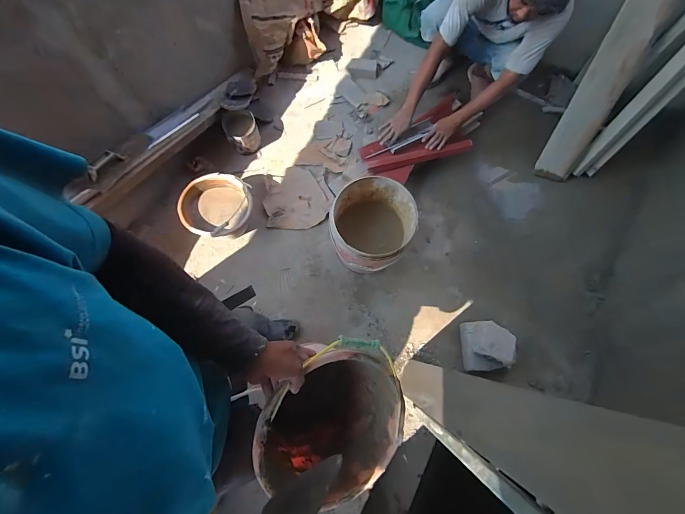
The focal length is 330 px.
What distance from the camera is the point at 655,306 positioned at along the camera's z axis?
129.5cm

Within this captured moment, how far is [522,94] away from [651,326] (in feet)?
3.994

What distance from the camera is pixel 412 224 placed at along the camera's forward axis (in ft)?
3.962

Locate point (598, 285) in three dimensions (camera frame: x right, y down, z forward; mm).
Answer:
(1186, 132, 1505)

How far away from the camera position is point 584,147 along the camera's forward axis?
5.074ft

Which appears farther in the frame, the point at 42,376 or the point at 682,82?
the point at 682,82

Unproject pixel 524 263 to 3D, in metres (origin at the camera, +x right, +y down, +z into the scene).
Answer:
(0.817, 0.027, 1.461)

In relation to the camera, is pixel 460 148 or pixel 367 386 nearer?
pixel 367 386

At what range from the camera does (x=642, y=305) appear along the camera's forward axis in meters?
1.336

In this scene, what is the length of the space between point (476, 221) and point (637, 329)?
0.751 metres

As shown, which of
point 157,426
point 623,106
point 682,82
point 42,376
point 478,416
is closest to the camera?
point 42,376

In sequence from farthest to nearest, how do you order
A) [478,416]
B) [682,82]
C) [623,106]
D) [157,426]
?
[623,106] → [682,82] → [478,416] → [157,426]

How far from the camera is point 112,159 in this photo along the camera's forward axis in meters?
1.110

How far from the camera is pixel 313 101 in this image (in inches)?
65.04

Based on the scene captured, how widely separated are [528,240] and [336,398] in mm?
1215

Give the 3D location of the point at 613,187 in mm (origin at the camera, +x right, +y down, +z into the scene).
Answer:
(1299, -334, 1559)

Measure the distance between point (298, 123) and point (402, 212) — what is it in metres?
0.768

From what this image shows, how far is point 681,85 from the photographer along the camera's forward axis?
50.48 inches

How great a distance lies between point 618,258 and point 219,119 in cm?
192.7

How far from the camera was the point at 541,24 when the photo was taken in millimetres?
1194

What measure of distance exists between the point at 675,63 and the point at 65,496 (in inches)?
79.58

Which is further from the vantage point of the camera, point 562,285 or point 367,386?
point 562,285

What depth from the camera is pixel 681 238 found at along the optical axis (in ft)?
4.362
